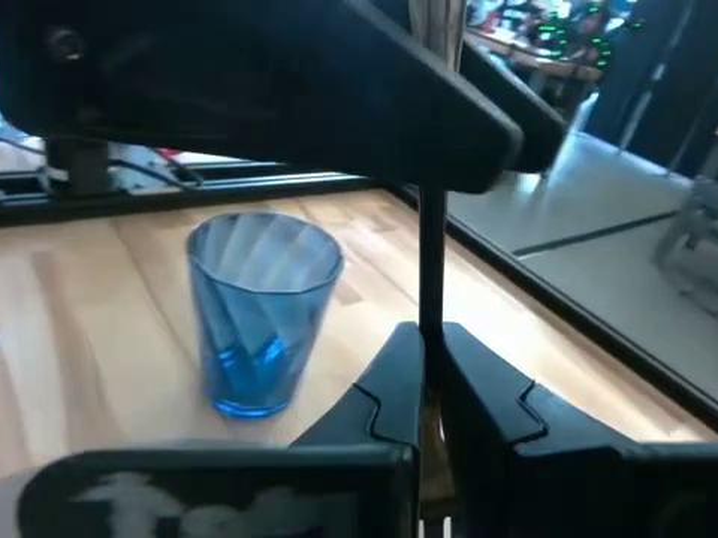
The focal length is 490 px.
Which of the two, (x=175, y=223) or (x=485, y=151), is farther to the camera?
(x=175, y=223)

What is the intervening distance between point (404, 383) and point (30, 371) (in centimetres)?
32.8

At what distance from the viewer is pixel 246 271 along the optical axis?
0.32m

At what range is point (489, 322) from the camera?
1.518 ft

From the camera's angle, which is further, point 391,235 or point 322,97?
point 391,235

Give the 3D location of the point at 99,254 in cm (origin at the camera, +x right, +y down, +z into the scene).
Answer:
(-22.1, -1.2, 43.1)

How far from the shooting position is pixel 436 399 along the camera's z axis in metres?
0.10

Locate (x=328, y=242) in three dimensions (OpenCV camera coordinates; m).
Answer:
(-0.018, -0.016, 0.304)

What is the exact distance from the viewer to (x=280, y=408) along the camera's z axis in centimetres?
32.8

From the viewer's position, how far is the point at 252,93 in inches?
2.87

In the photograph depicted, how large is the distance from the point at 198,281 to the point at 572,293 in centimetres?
231.6

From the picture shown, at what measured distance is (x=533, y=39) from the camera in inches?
125.94

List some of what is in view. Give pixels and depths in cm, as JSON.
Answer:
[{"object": "blue cup", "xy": [261, 311], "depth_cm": 26.4}]

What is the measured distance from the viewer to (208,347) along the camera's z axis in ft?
0.96

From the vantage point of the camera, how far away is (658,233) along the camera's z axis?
315.0 cm

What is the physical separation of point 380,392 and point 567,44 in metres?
3.67

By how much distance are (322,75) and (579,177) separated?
4.16 metres
